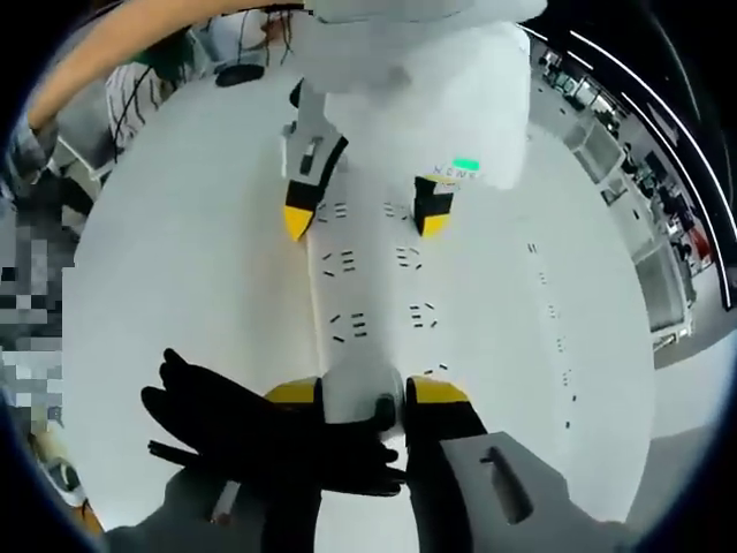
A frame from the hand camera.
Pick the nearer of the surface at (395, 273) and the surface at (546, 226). The surface at (395, 273)
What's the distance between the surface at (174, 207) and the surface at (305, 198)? Around 16.9 cm
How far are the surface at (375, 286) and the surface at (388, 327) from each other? Around 2.9 cm
